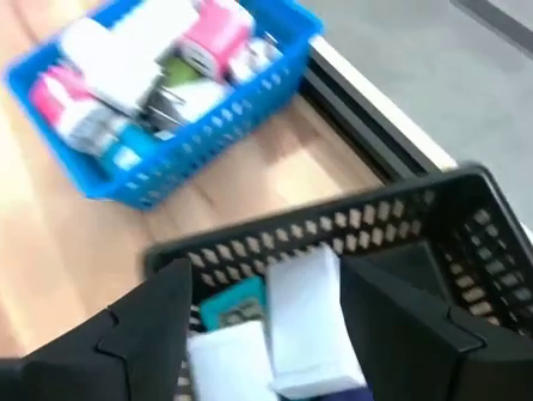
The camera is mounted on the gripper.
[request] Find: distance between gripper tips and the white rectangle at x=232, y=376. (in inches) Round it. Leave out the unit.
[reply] 3
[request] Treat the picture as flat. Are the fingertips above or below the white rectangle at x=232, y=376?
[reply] above
